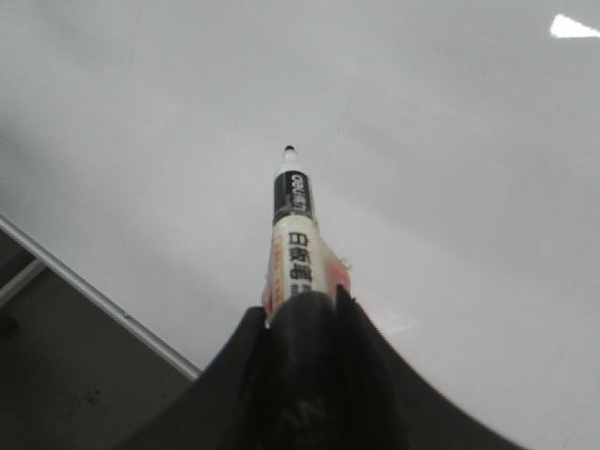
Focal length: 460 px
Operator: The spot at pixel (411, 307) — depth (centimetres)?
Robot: 31.7 cm
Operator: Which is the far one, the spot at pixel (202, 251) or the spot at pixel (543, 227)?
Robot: The spot at pixel (202, 251)
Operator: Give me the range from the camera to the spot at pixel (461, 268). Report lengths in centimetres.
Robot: 29.1 cm
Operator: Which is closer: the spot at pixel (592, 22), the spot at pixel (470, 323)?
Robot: The spot at pixel (592, 22)
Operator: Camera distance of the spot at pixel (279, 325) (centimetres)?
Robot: 10.0 cm
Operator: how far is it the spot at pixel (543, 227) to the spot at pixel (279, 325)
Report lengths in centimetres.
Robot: 21.6 cm
